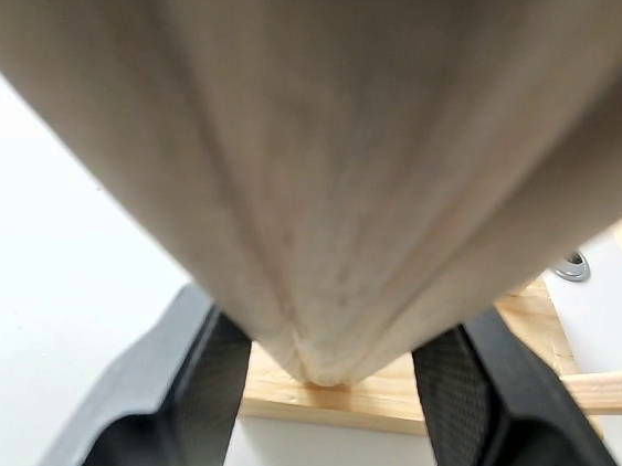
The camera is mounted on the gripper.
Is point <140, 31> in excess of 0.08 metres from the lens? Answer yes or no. No.
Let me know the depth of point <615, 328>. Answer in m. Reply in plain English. 0.262 metres or so.
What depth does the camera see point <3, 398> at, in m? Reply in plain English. 0.181 metres.
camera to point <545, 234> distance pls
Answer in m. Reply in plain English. Point <545, 234> sits about 0.043 metres away.
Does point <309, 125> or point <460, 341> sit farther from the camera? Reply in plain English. Point <460, 341> is farther.
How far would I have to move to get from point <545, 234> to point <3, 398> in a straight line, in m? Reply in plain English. 0.258 metres
